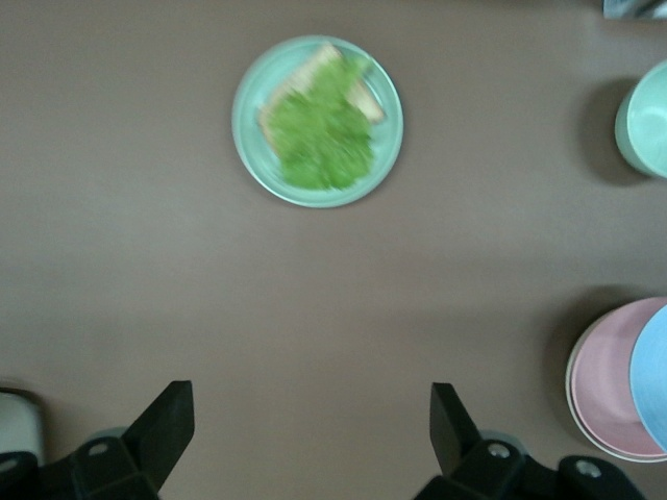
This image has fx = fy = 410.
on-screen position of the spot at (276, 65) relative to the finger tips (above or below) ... above
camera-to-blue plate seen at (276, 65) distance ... 481 mm
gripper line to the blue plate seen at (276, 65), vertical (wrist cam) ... up: 260 mm
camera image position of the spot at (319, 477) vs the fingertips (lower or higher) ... lower
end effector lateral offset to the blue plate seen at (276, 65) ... left: 62 mm
